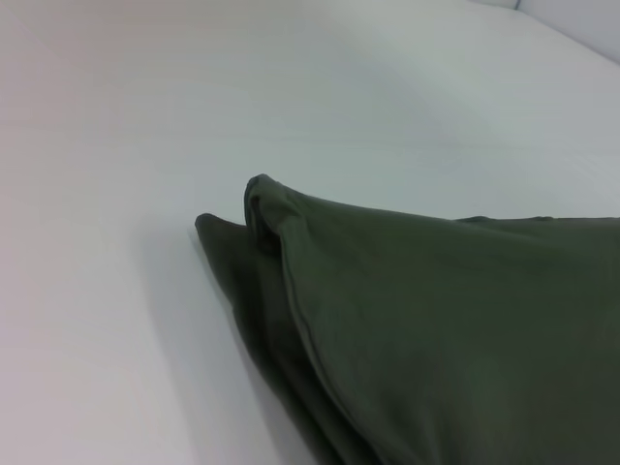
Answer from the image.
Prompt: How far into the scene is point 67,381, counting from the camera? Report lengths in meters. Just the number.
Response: 0.237

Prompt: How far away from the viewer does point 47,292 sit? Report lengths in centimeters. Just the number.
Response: 27.3

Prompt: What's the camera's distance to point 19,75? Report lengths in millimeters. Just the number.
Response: 439

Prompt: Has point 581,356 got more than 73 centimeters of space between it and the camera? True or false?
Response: False

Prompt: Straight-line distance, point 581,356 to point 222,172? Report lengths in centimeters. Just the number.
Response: 24.7

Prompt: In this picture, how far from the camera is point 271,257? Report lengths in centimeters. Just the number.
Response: 32.8

